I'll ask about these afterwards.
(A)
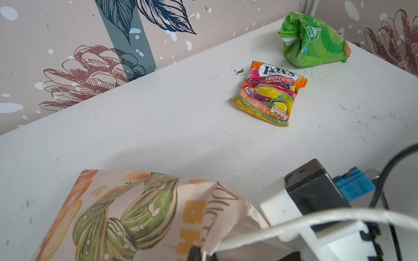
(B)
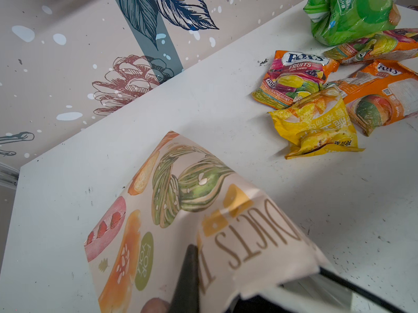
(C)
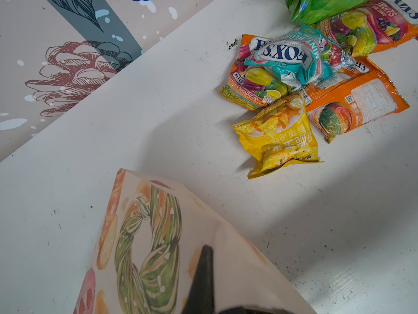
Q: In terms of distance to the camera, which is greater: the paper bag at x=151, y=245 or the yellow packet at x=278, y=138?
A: I think the yellow packet.
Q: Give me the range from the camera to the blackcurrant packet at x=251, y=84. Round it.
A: I'd estimate 32 centimeters.
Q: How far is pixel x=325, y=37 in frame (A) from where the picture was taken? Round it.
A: 49 centimeters.
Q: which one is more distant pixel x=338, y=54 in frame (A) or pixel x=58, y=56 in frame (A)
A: It would be pixel x=338, y=54 in frame (A).
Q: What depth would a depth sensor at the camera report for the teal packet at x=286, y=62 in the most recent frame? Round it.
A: Roughly 28 centimeters from the viewpoint.
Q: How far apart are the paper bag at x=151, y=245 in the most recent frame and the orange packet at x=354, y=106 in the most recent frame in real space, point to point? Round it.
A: Looks like 34 centimeters.
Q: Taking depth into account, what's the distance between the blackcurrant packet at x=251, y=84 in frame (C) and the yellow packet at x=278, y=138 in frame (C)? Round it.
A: roughly 11 centimeters
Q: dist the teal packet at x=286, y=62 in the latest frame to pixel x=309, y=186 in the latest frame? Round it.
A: Looks like 20 centimeters.
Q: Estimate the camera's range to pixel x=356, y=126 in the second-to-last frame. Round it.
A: Its depth is about 34 centimeters.
